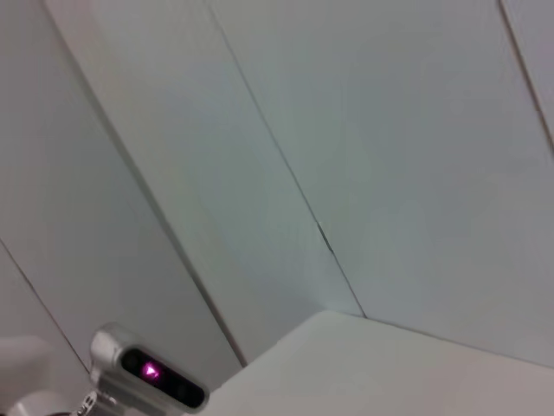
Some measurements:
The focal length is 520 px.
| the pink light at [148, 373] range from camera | 38 centimeters. |
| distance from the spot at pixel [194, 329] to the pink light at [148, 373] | 110 centimeters. |
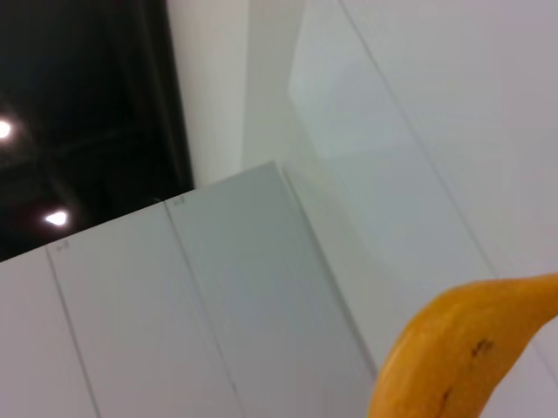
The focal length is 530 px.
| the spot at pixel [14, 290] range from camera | 146 centimeters. |
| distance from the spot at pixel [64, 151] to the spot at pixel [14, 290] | 213 centimeters. |
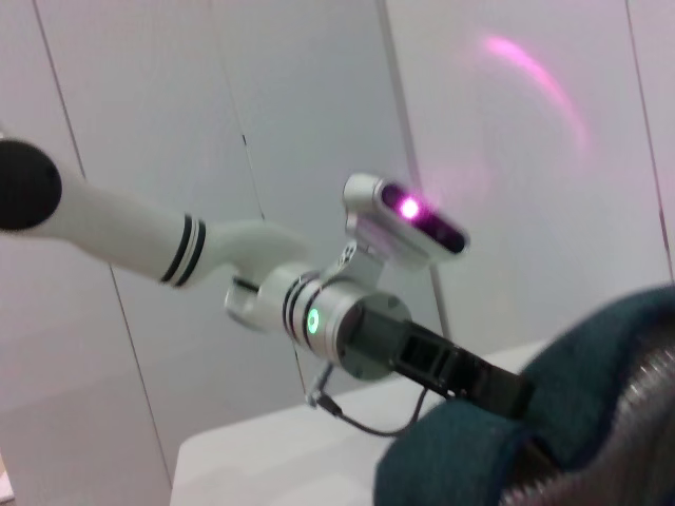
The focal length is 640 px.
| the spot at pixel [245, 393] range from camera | 151 centimeters. |
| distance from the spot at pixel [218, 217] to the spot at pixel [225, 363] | 34 centimeters. |
